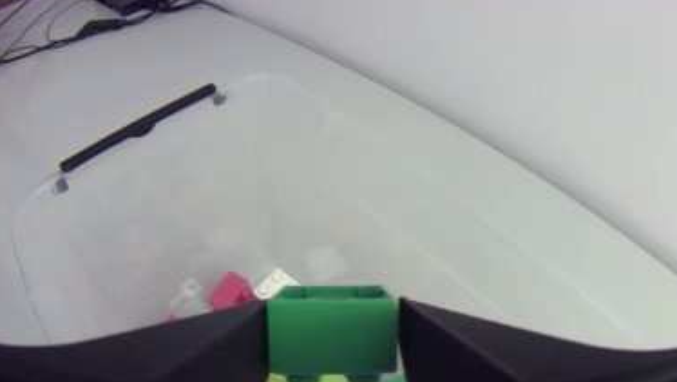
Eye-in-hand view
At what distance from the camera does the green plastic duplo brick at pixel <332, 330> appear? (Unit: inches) Around 4.9 in.
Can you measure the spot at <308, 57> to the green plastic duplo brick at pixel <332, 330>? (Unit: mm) Around 564 mm.
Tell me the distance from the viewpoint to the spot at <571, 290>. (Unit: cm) Around 15.8 cm.
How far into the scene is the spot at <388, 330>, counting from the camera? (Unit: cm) Around 12.3 cm.
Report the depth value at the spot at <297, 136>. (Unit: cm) Around 25.7 cm.
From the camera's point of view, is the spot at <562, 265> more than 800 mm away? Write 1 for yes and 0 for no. 0
